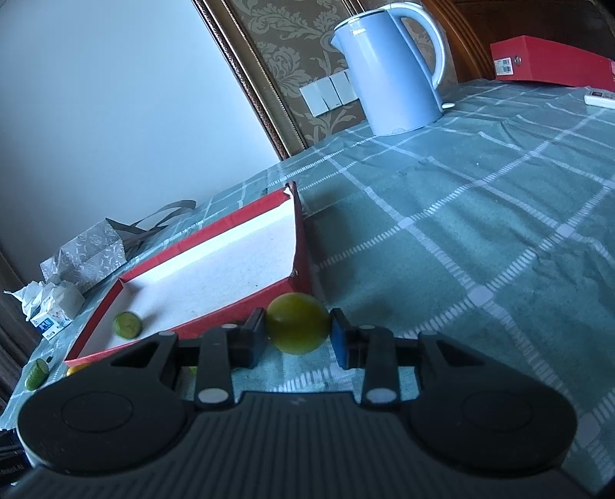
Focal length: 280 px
Along the viewing direction, how far away is point (338, 372) (cm)? Roughly is fine. Just the number. 15
How much larger is the depth of point (128, 242) than that of the green round fruit at (298, 322) (cm)? Roughly is fine. Just the number. 47
Which is the more distant of point (514, 125) and point (243, 118)? point (243, 118)
